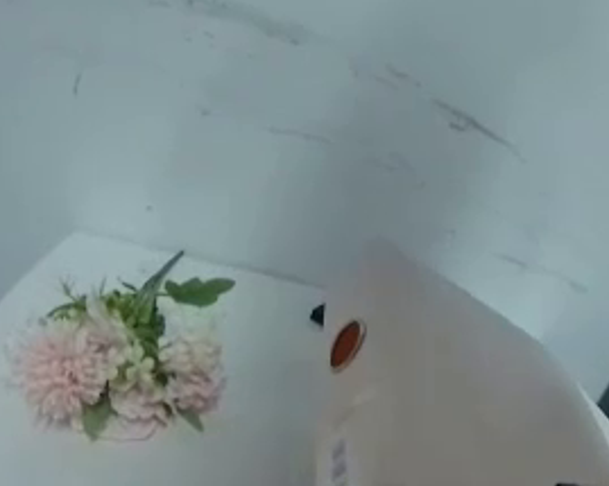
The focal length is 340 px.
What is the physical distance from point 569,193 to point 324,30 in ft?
1.424

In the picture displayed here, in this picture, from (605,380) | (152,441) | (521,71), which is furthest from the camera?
(605,380)

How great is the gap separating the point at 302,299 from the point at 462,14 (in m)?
0.417

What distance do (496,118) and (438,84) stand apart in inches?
3.78

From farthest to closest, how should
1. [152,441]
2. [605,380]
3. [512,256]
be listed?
[605,380], [512,256], [152,441]

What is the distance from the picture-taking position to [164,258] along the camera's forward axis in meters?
0.471

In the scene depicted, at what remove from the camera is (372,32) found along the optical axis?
0.395 m

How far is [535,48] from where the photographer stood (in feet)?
1.252

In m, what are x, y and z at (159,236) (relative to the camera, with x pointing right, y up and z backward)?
(-0.190, 0.013, -0.486)

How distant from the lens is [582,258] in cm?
49.8

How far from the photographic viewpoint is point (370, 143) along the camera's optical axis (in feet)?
1.453

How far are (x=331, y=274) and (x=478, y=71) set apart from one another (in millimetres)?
342

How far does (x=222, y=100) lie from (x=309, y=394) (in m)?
0.340

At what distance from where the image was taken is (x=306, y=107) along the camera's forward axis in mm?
430

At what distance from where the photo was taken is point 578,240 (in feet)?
1.592

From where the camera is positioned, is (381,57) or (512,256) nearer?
(381,57)

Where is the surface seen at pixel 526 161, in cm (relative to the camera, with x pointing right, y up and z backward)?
(31.0, 13.9, -44.0)

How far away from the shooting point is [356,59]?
0.407 metres

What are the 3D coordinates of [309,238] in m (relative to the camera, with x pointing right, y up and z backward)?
(0.006, 0.006, -0.489)

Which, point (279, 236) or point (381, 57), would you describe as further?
point (279, 236)

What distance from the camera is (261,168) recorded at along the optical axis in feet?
1.500

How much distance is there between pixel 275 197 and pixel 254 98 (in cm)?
12.1
